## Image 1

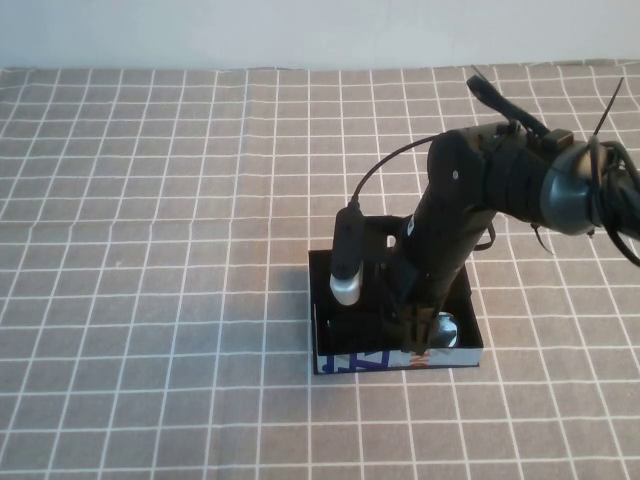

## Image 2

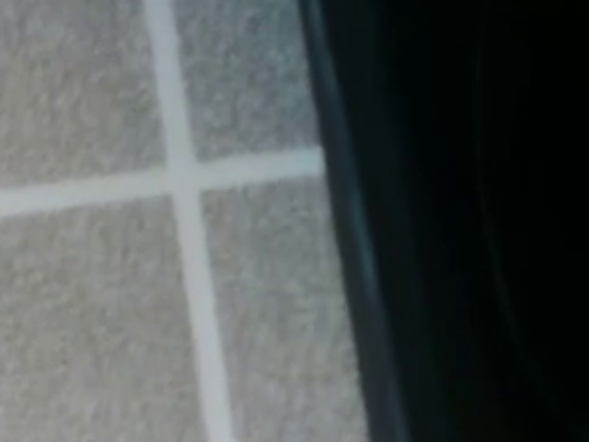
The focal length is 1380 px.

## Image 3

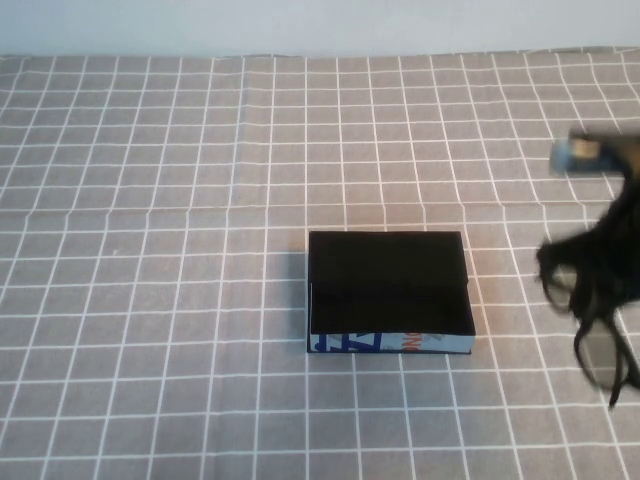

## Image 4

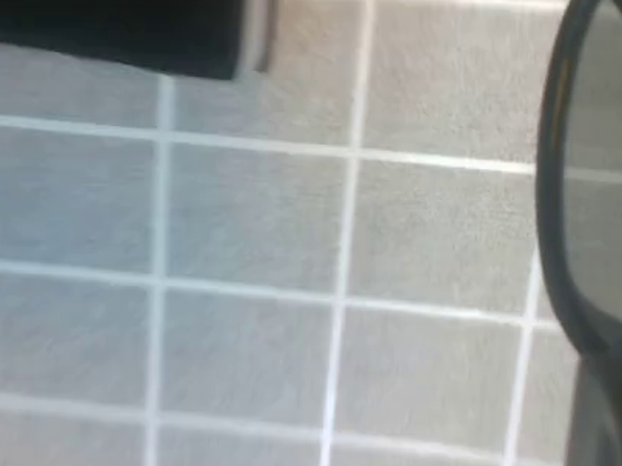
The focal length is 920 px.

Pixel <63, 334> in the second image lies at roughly 14.3 centimeters from the camera.
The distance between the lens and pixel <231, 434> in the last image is 26.1 centimeters.
